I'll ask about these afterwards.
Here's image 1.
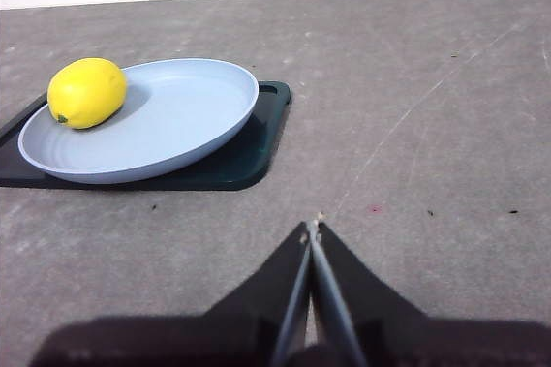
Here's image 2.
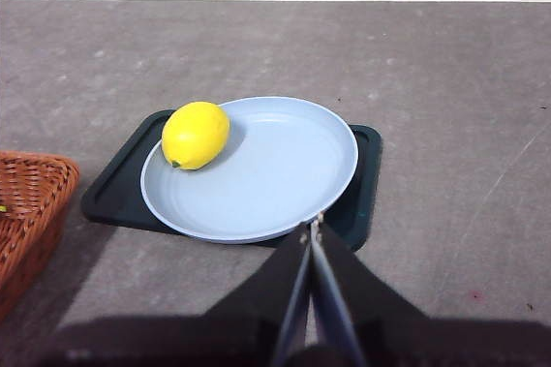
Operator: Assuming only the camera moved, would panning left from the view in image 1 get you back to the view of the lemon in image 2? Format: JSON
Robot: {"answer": "yes"}
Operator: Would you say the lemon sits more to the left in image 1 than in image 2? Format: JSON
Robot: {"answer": "yes"}
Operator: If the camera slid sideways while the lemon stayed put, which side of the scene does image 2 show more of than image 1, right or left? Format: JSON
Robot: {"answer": "left"}
